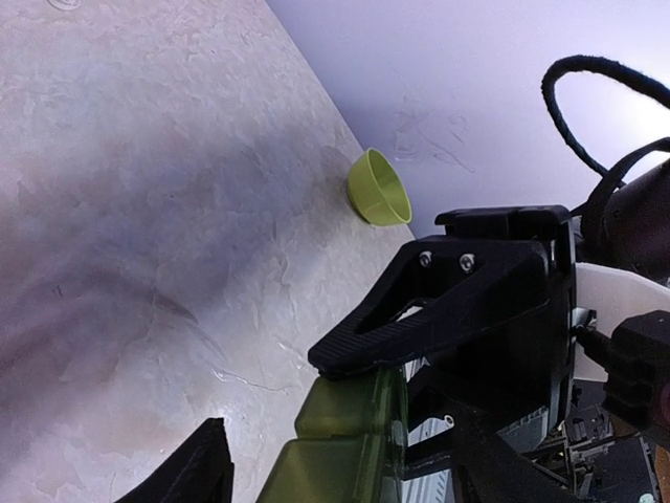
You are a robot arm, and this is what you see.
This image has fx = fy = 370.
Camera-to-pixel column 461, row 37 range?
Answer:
The depth at pixel column 461, row 37 is 21.9 inches.
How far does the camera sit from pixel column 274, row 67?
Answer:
Along the camera's viewing axis, pixel column 274, row 67 is 18.2 inches out.
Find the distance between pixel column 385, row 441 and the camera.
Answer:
In this image, the depth of pixel column 385, row 441 is roughly 3.1 inches.
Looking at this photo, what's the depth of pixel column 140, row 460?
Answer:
Pixel column 140, row 460 has a depth from the camera of 5.8 inches.
